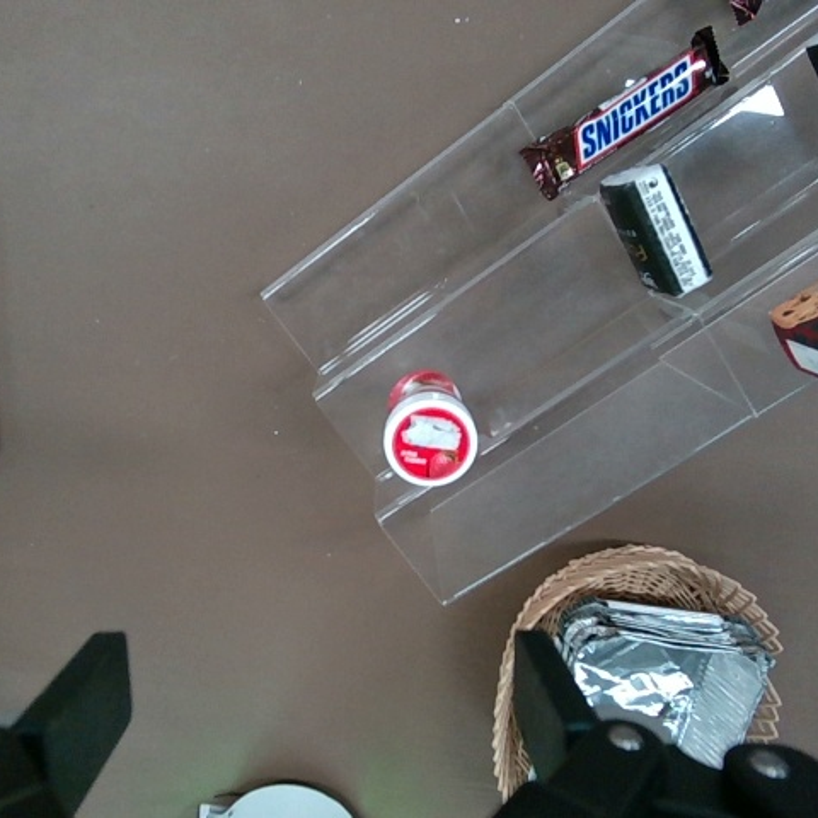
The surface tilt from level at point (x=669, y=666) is 9 deg.
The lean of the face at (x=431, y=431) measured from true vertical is 86 deg.
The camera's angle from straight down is 16 deg.
